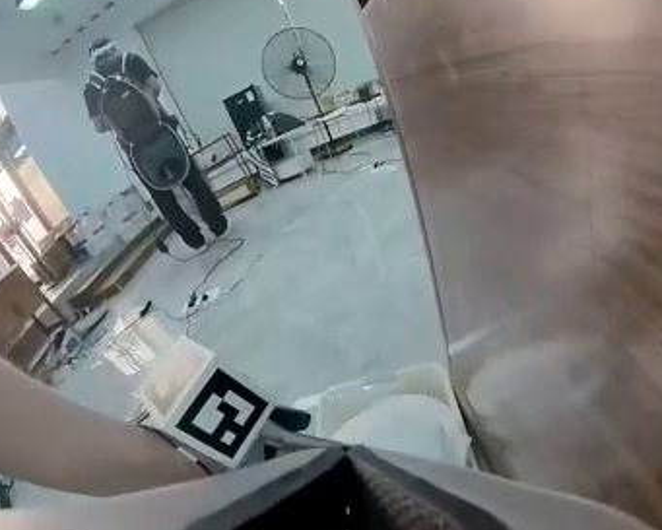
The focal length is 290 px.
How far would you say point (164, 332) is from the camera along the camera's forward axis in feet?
4.622

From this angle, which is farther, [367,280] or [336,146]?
[336,146]

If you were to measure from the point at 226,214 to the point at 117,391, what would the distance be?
2161 millimetres

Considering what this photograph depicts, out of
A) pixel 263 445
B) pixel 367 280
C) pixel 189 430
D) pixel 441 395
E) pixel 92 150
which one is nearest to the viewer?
pixel 189 430

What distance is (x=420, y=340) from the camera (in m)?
0.776

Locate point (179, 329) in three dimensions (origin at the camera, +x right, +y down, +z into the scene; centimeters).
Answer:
(-77.0, 30.9, 137.2)

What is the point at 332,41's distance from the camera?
11.368 ft

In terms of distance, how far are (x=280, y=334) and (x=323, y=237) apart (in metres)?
0.703

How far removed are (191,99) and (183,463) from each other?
15.116 feet

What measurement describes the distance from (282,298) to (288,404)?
0.549 m

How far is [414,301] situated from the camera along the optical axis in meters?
0.917

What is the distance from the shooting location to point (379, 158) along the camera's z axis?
2599 millimetres

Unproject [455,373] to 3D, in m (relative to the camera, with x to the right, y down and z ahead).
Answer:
(0.199, 0.170, 0.422)

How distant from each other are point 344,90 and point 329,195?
249.5cm

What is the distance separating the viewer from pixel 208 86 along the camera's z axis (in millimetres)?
3591

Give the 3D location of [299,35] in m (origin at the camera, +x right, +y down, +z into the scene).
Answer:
(-0.353, -2.537, 2.876)

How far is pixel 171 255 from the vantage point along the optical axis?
2622 mm

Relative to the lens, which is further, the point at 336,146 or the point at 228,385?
the point at 336,146

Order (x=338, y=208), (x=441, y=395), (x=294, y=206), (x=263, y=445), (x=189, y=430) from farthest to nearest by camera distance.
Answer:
(x=294, y=206)
(x=338, y=208)
(x=441, y=395)
(x=263, y=445)
(x=189, y=430)

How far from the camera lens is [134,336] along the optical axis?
5.010 ft

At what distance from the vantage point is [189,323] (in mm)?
1373

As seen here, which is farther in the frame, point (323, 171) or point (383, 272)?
point (323, 171)

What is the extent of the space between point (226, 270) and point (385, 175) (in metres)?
1.281
